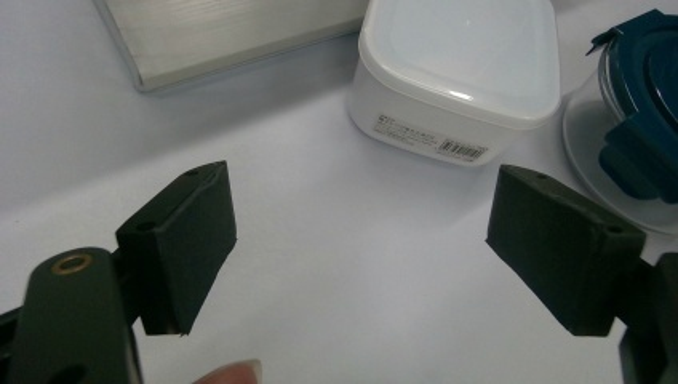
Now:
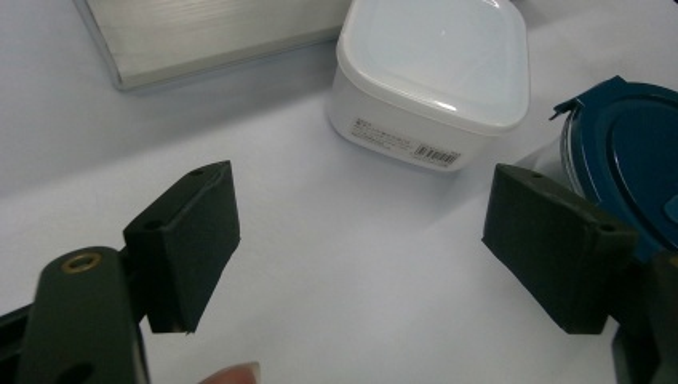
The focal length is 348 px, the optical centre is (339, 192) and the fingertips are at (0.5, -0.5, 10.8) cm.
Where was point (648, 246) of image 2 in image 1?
out of view
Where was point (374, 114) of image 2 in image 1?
[398, 109]
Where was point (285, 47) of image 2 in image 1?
[304, 42]
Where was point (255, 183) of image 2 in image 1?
[276, 182]
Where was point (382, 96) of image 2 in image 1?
[407, 91]
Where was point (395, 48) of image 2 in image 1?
[419, 41]
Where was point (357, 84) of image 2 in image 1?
[380, 78]
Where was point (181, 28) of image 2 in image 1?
[199, 27]
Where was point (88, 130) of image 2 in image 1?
[111, 133]
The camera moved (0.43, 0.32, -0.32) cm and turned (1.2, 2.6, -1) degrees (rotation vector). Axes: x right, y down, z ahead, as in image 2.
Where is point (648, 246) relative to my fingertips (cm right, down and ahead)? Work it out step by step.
Same point in image 1: out of view, so can't triangulate
Depth by eye ≈ 16.2 cm
Right of the camera ≈ 14.6 cm
Down from the camera ≈ 2.6 cm
From the fingertips = (right, down, depth) - fingertips = (14.6, 2.6, 16.2) - (0.5, -0.5, 10.8) = (14.1, 3.1, 5.4) cm
Between the fingers? no
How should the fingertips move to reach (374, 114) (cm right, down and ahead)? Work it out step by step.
Same point in image 1: (398, 109)
Lens distortion: small
With the camera's turn undone = (398, 109) rotated by (-1.2, -2.6, 1) degrees = (383, 118)
Disparity in x = 383 - 374 = 9 px, too small to triangulate
Depth by eye ≈ 19.5 cm
Right of the camera = (x - centre x) * depth / focal length = (374 - 339) * 19.5 / 348 = 2.0 cm
Down from the camera = (y - centre y) * depth / focal length = (114 - 192) * 19.5 / 348 = -4.4 cm
From the fingertips = (right, down, depth) - fingertips = (2.0, -4.4, 19.5) - (0.5, -0.5, 10.8) = (1.5, -3.9, 8.7) cm
Between the fingers? no
